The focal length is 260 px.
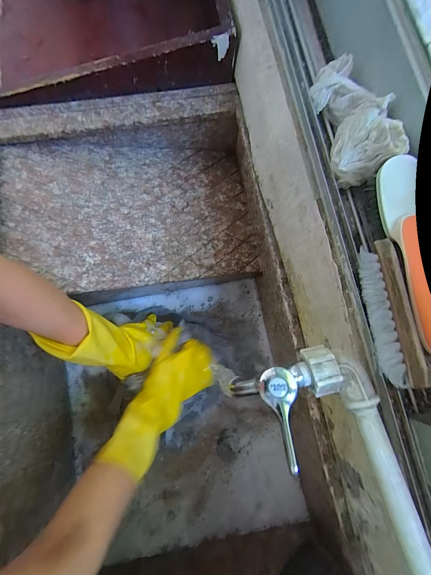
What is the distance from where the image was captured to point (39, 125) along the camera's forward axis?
0.433m

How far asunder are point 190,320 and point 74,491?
0.349 metres

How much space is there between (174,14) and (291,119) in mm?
402

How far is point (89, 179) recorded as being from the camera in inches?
18.96

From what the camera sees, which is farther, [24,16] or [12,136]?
[24,16]

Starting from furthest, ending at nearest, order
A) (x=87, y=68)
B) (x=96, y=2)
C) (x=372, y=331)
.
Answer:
1. (x=96, y=2)
2. (x=87, y=68)
3. (x=372, y=331)

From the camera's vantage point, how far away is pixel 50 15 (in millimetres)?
479

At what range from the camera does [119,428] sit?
38.9 cm

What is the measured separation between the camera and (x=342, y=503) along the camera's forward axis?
33.5cm

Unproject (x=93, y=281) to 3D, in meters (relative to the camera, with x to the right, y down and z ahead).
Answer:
(-0.209, -0.009, 0.442)

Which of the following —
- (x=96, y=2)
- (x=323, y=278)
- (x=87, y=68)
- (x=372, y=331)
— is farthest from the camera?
(x=96, y=2)

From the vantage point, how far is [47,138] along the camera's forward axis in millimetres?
445

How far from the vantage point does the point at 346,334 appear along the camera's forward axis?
272mm

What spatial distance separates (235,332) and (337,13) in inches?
25.09

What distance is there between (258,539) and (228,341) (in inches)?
14.70

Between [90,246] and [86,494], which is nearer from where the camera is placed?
[86,494]

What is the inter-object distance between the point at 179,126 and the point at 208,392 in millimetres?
524

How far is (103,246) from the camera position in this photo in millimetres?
461

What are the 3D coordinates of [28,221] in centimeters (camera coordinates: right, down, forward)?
(-31.3, -11.0, 43.4)

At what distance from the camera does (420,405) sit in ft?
0.773

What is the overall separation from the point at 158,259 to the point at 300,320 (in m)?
0.273

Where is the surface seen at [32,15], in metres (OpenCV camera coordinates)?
(-0.340, -0.506, 0.480)

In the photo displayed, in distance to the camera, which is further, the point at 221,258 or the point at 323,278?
the point at 221,258
